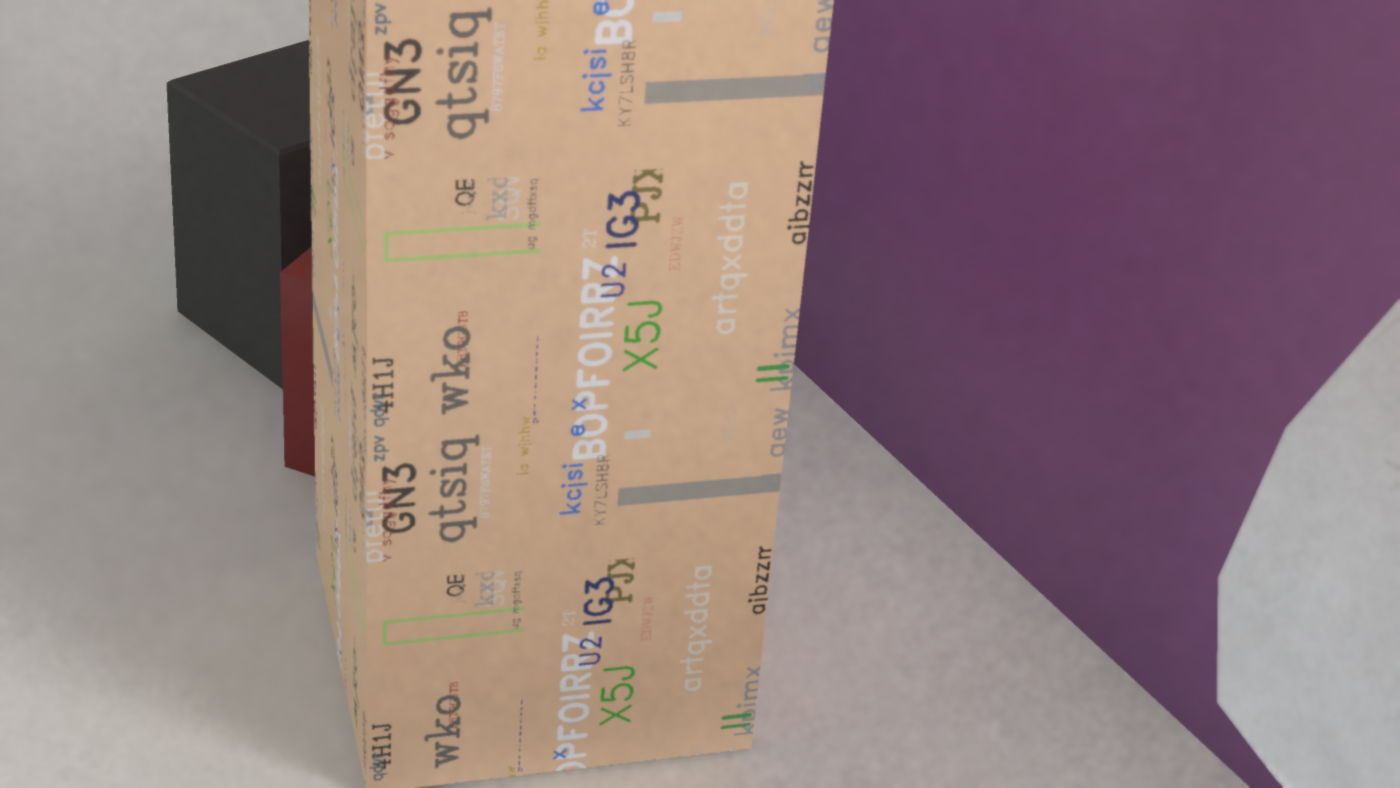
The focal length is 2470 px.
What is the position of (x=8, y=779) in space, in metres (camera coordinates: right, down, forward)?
(-0.117, 0.065, 0.418)

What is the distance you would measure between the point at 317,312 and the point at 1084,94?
141 mm

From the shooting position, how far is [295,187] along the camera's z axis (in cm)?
50.0

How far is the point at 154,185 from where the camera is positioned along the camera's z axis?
1.955 feet

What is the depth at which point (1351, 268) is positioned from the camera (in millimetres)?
388

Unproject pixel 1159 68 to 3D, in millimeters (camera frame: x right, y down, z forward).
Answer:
(78, -55, 418)

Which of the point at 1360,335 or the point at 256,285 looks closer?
the point at 1360,335

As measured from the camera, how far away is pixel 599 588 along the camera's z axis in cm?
40.9

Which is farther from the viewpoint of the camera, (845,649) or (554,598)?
(845,649)

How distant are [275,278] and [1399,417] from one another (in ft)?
0.997

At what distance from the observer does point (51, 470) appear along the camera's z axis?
19.46 inches

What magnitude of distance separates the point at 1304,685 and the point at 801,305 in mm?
287

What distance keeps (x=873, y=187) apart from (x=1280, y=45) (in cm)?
12.7

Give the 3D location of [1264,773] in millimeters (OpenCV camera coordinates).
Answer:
(99, 67, 435)

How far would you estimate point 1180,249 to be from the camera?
424 mm

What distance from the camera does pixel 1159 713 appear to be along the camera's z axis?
0.455 metres

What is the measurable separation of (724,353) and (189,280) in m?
0.189

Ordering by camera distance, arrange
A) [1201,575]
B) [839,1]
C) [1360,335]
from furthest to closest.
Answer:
[839,1]
[1201,575]
[1360,335]

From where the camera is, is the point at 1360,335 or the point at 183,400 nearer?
the point at 1360,335

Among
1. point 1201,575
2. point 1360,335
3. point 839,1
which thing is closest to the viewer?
point 1360,335

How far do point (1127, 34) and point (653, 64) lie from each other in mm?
104

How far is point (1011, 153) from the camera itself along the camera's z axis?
1.509 feet

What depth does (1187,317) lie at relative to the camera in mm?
426
